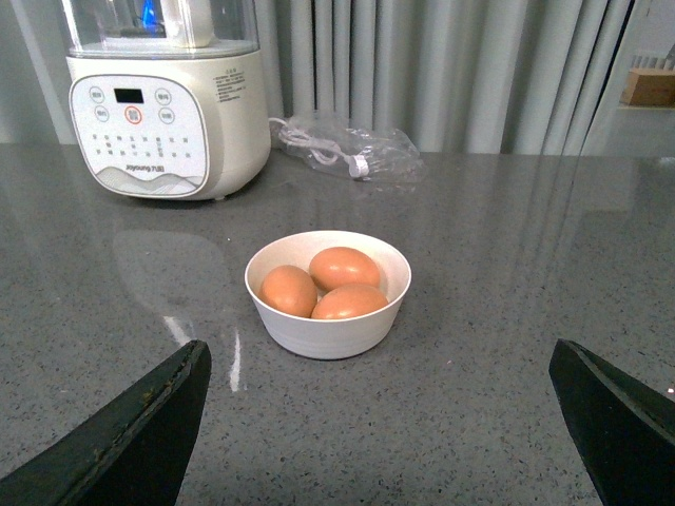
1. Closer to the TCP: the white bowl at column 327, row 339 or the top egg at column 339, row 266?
Nearer: the white bowl
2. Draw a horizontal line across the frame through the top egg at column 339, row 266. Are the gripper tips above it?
No
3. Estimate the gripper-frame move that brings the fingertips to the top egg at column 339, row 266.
Left 0.8 cm, down 9.8 cm and forward 20.3 cm
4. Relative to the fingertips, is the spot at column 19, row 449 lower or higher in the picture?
Lower
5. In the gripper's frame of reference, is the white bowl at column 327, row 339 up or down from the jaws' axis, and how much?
Down 11.1 cm
